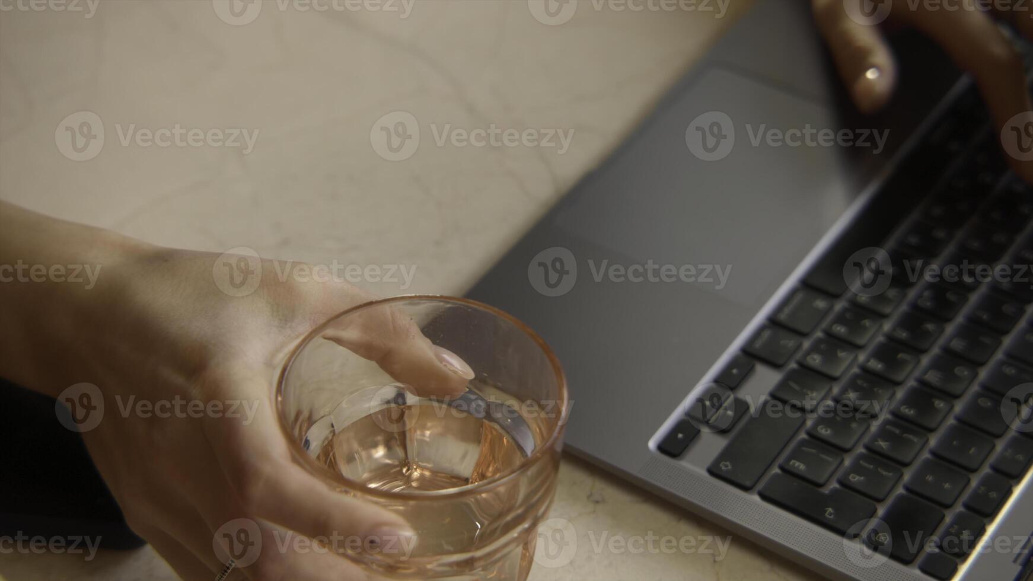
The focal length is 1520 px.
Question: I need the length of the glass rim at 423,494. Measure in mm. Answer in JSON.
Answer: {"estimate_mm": 69}

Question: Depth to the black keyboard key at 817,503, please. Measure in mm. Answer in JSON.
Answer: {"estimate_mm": 431}

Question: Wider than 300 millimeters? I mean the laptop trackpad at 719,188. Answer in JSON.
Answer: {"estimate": false}

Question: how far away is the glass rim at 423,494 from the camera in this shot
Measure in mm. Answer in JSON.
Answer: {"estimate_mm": 342}

